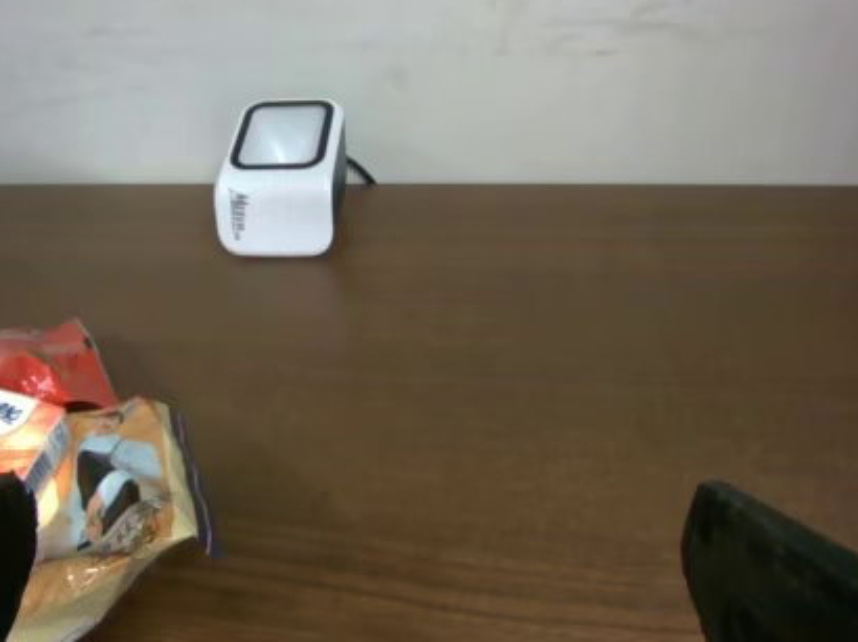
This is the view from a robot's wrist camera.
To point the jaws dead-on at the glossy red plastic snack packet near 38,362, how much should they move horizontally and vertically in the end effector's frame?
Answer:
15.9 centimetres to the left, 11.4 centimetres down
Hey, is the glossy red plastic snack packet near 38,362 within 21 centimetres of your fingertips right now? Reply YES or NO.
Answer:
NO
